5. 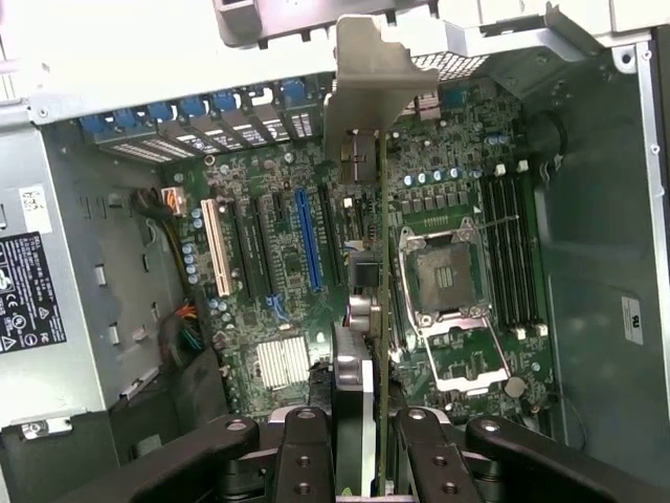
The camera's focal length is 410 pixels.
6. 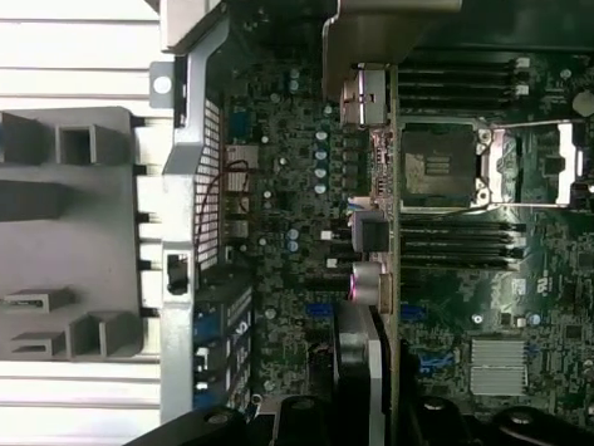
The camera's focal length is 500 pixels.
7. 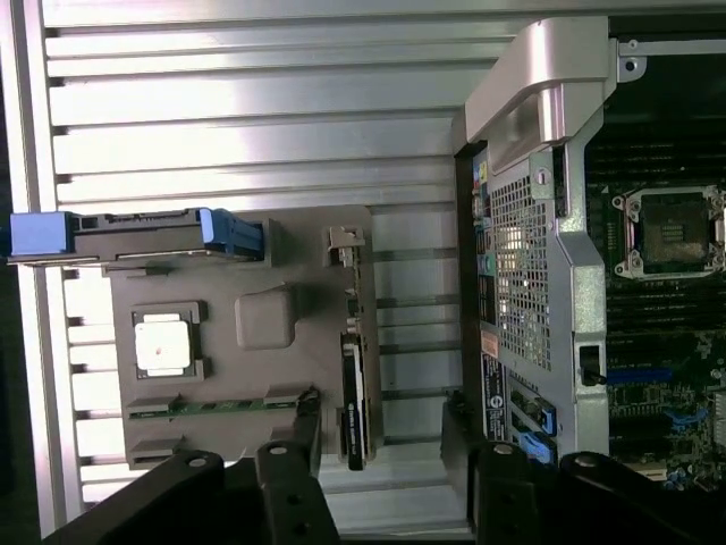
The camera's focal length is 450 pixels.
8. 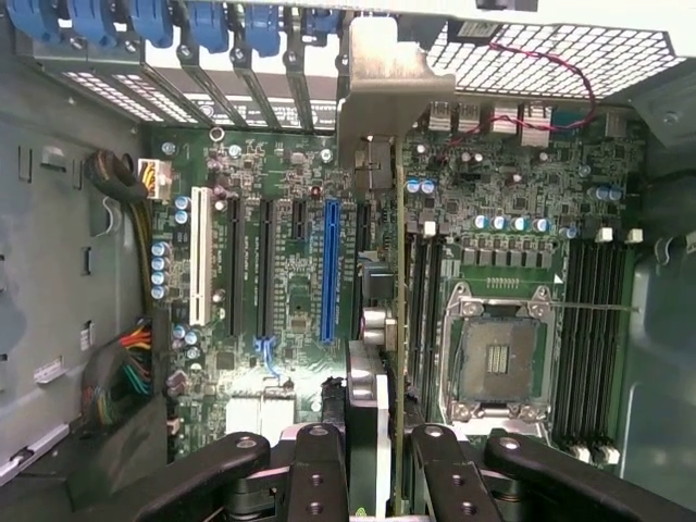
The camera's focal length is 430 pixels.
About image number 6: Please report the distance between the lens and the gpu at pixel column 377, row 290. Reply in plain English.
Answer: Close to 141mm.
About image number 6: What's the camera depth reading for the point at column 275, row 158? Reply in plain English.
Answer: I'd say 392mm.
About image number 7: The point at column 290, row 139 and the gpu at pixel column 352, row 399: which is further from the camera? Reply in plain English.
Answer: Looks like the point at column 290, row 139.
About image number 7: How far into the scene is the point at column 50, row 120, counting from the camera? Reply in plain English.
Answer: That's 370mm.
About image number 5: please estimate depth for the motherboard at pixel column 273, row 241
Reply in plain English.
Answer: Somewhere near 373mm.
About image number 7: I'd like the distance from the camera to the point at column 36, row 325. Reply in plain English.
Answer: Estimated at 372mm.
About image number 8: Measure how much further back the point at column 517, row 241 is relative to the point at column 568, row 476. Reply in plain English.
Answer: Close to 197mm.
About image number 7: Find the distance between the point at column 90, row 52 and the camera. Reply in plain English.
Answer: 369mm or so.
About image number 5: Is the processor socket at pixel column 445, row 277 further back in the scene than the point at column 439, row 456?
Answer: yes
